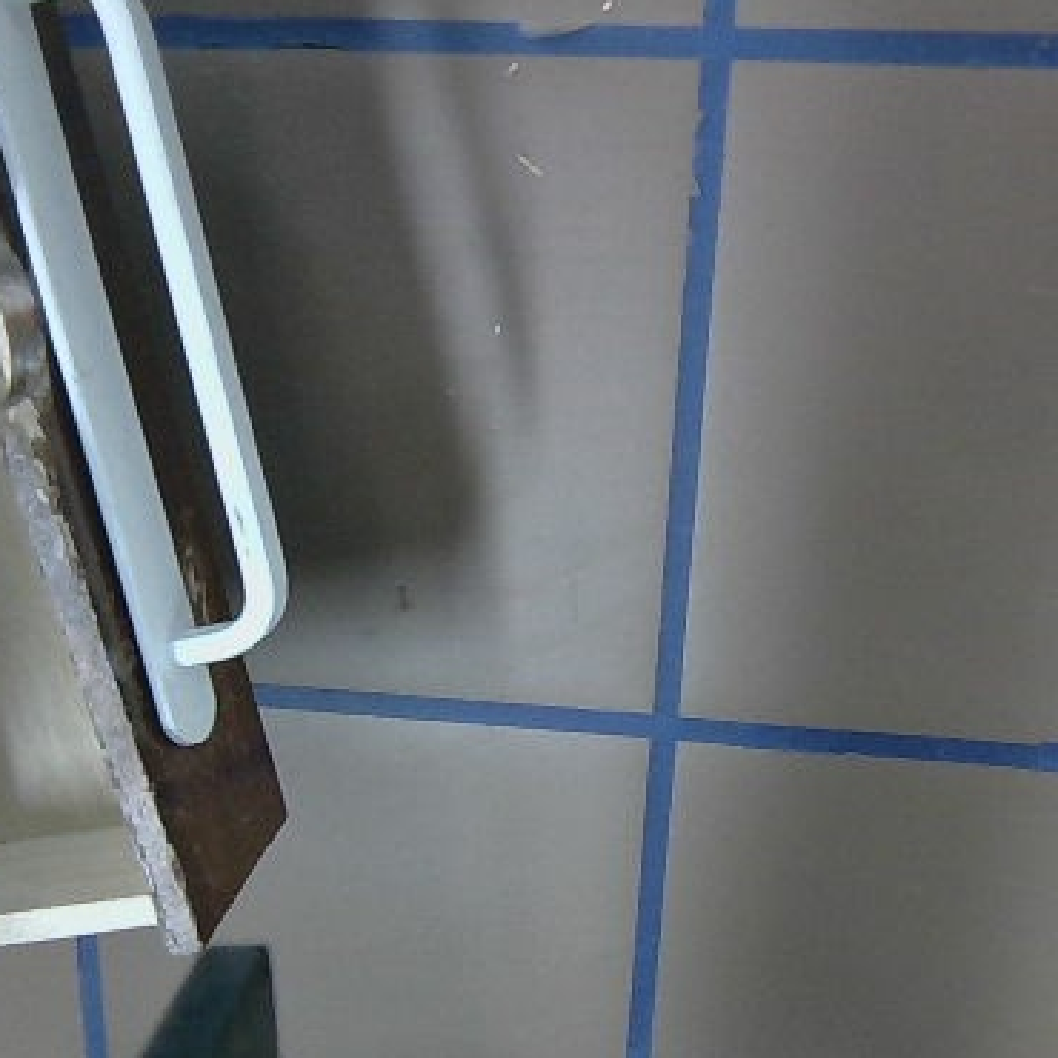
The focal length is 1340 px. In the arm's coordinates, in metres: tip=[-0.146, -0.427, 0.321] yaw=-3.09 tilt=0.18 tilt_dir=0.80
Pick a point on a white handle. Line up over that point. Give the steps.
White handle: at (138, 72)
Going straight down, the gripper lands at: (753, 464)
Offset right in the picture ≈ -0.133 m
Offset up in the picture ≈ 0.116 m
Picture right, in the arm's axes = (cos(yaw), sin(yaw)) = (cos(-3.09), sin(-3.09)) = (-0.999, -0.052)
Picture up, in the arm's axes = (-sin(yaw), cos(yaw)) = (0.052, -0.999)
Move = offset right × picture right + offset up × picture up = -0.133 × (-0.999, -0.052) + 0.116 × (0.052, -0.999) = (0.139, -0.109) m
New position = tip + move = (-0.146, -0.427) + (0.139, -0.109) = (-0.007, -0.536) m
Length of the move = √(0.139² + (-0.109)²) = 0.177 m
Lined up before the move (within 0.02 m)? 0.177 ≥ 0.02, so no
